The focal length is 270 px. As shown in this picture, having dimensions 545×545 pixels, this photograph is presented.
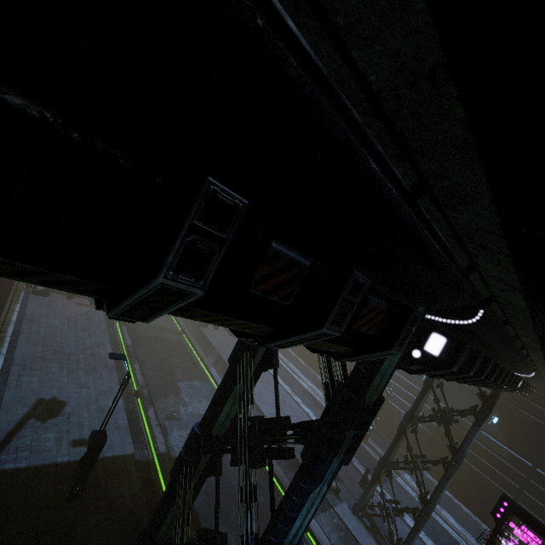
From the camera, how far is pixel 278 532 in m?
4.22

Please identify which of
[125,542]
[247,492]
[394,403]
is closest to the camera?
[247,492]

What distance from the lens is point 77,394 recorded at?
554 inches

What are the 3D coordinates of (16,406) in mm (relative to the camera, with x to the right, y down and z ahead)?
(-11195, 5868, 11922)

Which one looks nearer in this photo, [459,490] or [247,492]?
[247,492]

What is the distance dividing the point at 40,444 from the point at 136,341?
518 inches

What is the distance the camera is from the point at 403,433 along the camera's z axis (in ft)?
49.7

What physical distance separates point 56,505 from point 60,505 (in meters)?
0.13

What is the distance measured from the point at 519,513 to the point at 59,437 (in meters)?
20.1

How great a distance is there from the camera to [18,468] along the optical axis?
9.80m

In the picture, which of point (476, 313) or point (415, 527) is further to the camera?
point (415, 527)

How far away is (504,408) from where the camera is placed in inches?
875

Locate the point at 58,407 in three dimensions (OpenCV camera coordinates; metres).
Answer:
(-10.11, 6.37, 12.86)

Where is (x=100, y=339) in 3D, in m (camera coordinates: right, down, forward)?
(-12.31, 4.80, 19.55)

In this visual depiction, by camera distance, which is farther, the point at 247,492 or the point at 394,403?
the point at 394,403

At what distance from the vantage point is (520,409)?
71.1ft

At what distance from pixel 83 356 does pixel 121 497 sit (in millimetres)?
9445

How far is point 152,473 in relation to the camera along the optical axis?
43.2 feet

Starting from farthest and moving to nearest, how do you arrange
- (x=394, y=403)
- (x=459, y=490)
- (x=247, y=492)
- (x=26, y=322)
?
(x=394, y=403) > (x=459, y=490) > (x=26, y=322) > (x=247, y=492)

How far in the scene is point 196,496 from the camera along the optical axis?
6801 mm

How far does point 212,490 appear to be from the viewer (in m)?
13.9

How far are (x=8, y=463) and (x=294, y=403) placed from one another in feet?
63.5

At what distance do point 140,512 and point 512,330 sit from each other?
14.0 m
